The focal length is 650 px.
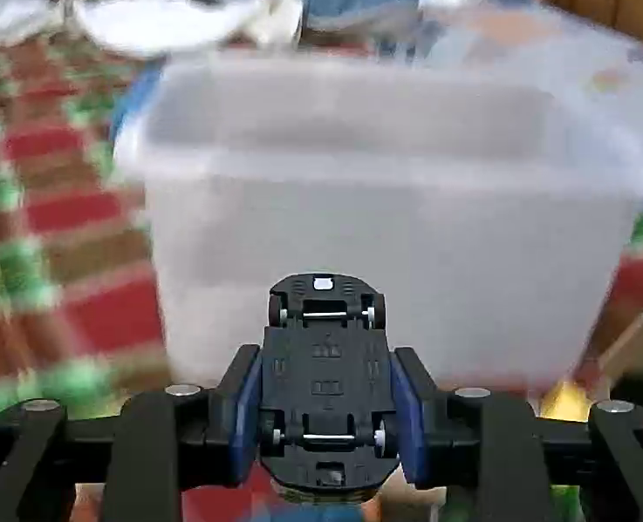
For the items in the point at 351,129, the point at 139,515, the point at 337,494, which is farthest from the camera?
the point at 351,129

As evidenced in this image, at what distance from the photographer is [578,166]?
1.236 feet

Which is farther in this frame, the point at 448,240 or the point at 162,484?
the point at 448,240

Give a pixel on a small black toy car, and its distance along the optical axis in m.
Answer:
(327, 382), 0.143 m

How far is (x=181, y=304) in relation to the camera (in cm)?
31.7

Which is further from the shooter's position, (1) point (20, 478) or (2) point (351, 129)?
(2) point (351, 129)

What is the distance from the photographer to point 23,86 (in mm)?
788

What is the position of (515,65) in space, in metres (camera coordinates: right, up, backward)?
(0.252, 0.252, -0.794)

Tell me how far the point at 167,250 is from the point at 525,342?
195mm

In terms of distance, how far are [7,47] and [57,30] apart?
0.114 m

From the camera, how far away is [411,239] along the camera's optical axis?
0.964 feet

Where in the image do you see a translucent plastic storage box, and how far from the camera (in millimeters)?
[388, 225], 288 millimeters

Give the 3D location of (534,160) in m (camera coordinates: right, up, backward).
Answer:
(0.150, 0.069, -0.437)

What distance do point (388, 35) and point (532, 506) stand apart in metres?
1.060

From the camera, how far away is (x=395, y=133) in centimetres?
43.3

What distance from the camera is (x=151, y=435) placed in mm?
89

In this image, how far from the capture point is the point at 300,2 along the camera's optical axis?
1021 millimetres

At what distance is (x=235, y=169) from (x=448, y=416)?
0.178m

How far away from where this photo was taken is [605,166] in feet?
1.118
